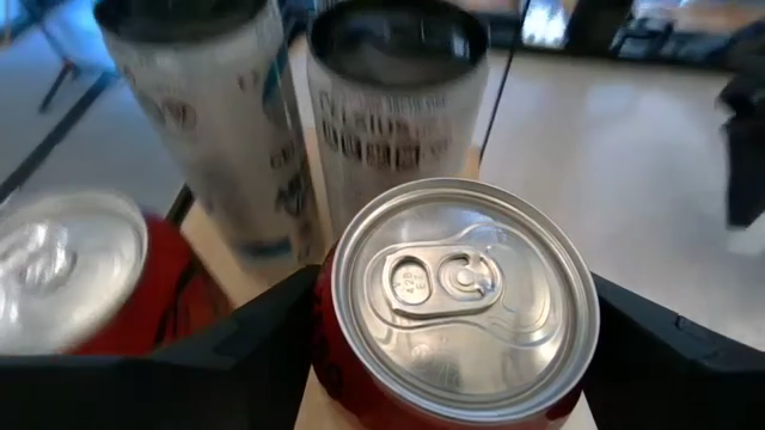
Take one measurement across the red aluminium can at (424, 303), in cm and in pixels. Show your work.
True span: about 5.8 cm
Edge pixels: (316, 303), (598, 303)
Span in the image = 598 - 316 = 282 px
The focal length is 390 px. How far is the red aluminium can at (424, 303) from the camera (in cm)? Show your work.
Distance = focal length * true span / span in the image = 390 * 5.8 / 282 = 8.0 cm
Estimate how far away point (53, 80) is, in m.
1.715
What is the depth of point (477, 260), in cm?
8.2
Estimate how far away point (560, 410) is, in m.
0.071
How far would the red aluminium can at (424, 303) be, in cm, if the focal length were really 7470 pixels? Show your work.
Distance = focal length * true span / span in the image = 7470 * 5.8 / 282 = 153.6 cm
